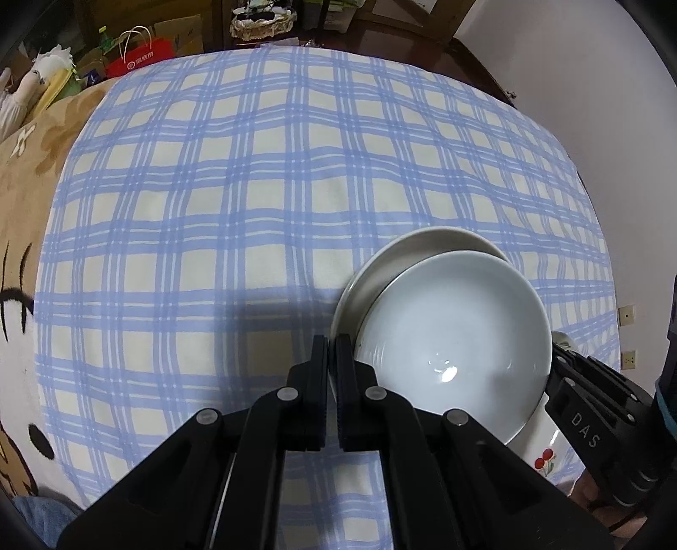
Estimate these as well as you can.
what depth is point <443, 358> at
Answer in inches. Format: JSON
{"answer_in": 5.1}

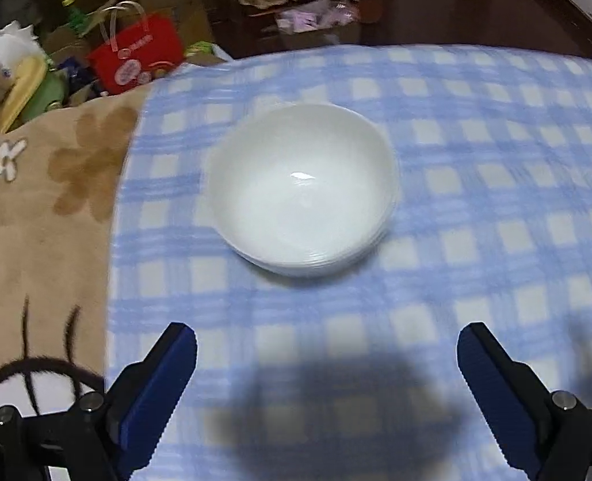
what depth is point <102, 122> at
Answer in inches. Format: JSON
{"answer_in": 14.0}

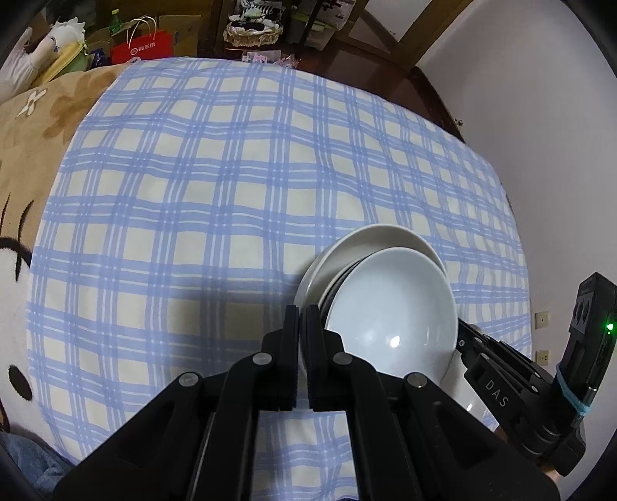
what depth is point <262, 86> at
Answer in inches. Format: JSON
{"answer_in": 10.0}

